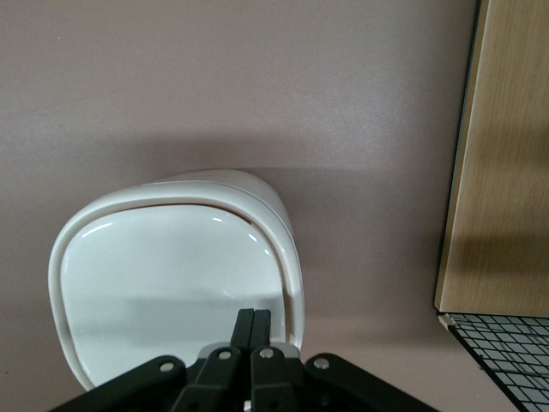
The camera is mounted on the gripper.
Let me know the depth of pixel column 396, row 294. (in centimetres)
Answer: 31.1 cm
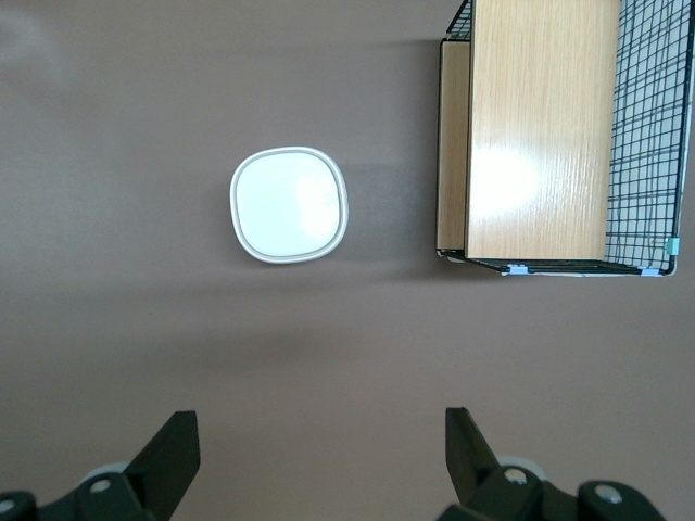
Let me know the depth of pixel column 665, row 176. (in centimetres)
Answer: 38.3 cm
